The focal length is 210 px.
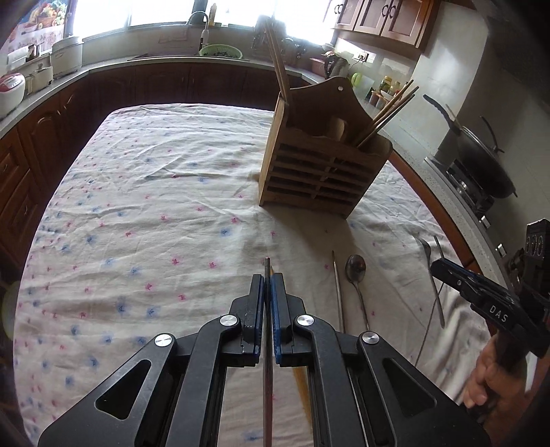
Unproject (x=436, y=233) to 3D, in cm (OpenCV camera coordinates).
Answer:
(39.1, 1.8, 36.6)

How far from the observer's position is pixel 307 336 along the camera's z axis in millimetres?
68

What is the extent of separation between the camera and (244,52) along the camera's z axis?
1249 mm

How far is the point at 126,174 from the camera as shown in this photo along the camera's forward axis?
264 millimetres

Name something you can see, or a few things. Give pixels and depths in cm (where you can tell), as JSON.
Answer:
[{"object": "held chopstick", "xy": [267, 330]}, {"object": "utensil holder", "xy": [319, 179], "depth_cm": 25.8}, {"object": "spoon", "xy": [355, 271], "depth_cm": 23.6}, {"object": "cloth", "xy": [165, 192], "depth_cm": 26.0}]

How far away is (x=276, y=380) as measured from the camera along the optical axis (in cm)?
15.1

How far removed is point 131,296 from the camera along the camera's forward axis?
16.6 centimetres

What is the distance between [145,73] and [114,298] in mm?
1360

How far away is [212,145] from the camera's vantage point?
1.179 feet

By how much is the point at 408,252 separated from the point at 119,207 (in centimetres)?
44.4

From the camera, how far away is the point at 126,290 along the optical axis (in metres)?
0.17

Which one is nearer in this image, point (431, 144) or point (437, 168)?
point (437, 168)

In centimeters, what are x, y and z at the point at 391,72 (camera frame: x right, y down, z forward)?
(87.5, -106.1, 97.8)

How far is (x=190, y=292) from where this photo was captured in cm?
18.7

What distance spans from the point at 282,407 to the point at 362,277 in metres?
0.18

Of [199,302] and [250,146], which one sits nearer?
[199,302]

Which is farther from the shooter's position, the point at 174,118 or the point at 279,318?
the point at 174,118

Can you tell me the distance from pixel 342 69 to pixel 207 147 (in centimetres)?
144.0
